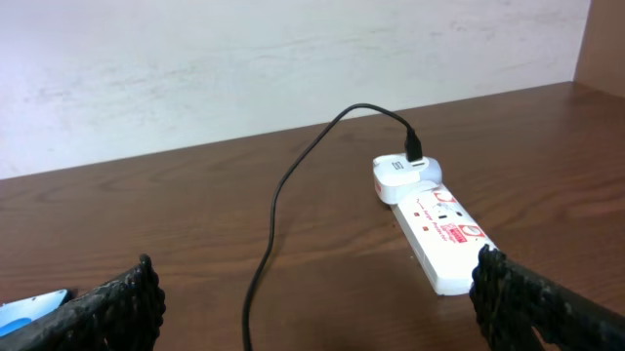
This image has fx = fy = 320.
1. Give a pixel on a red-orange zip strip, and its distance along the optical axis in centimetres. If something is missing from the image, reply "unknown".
unknown
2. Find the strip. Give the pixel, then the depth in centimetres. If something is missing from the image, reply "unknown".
(440, 229), 30 cm
